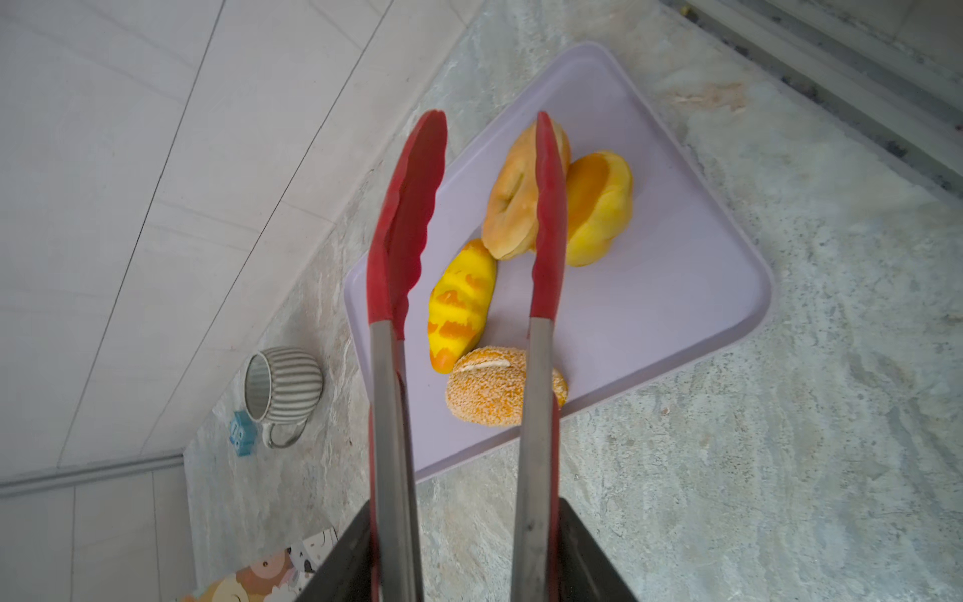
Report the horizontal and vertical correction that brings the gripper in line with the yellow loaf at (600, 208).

9.1cm to the right; 5.2cm up.

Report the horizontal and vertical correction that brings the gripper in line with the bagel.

4.4cm to the right; 5.3cm up.

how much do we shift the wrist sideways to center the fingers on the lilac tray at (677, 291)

15.6cm to the right.

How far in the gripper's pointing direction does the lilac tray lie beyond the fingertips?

16.3cm.

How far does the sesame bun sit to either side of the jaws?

3.1cm to the right.

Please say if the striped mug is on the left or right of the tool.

Left.

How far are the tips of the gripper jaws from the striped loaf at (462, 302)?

22.9cm.

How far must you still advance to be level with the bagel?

23.4cm.

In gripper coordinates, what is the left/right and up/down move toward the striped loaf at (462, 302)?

0.1cm to the right; 3.7cm down.

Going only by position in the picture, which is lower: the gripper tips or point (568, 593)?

Point (568, 593).

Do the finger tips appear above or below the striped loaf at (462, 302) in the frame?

Below.

